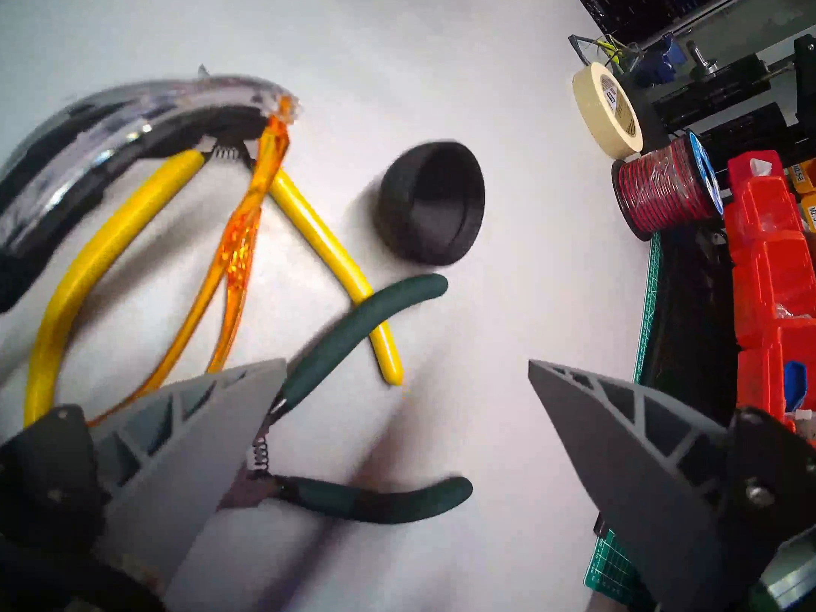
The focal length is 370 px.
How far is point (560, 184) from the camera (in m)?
0.30
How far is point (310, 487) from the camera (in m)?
0.12
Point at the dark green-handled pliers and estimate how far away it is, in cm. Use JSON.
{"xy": [255, 484], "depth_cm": 10.9}
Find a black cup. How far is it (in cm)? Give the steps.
Position in the image: (429, 214)
Endpoints: (420, 262), (442, 141)
Apparent span = sqrt((442 - 420)^2 + (262 - 141)^2) = 123 px
Actual span: about 5.5 cm
Depth = focal length * actual span / apparent span = 370 * 5.5 / 123 = 16.5 cm
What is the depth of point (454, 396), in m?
0.18
